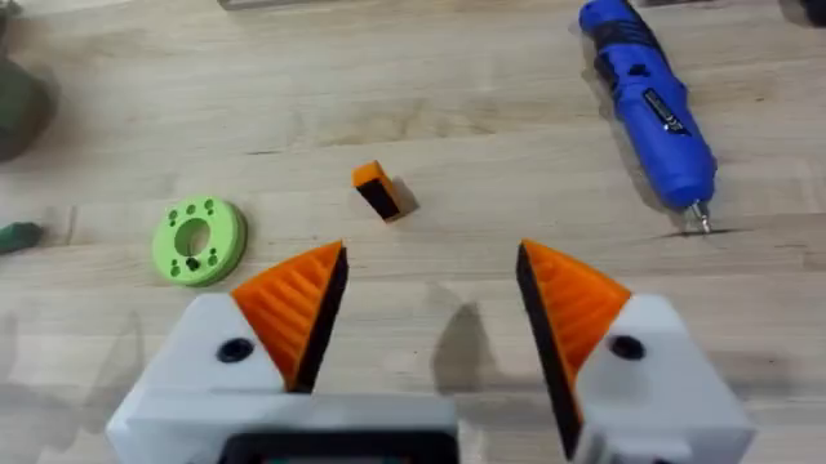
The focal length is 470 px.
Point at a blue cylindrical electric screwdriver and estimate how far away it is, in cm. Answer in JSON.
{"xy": [649, 92], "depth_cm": 37.4}
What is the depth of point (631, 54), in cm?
39.2
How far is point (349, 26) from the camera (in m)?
0.509
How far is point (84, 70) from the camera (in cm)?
57.1
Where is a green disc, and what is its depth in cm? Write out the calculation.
Pixel: (196, 259)
Edges: (154, 241), (245, 241)
Size in the image = 245 - 154 = 91 px
Actual size ≈ 9.0 cm
Depth = focal length · actual size / size in the image = 470 · 9.0 / 91 = 46.5 cm
